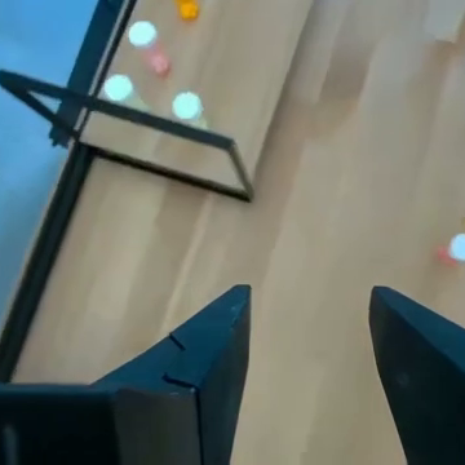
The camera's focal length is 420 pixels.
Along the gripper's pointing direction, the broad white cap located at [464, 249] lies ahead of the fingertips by 28.8 cm.
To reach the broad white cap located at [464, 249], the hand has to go right.
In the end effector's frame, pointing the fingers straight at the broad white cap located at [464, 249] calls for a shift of 17.8 cm right and 9.8 cm down.
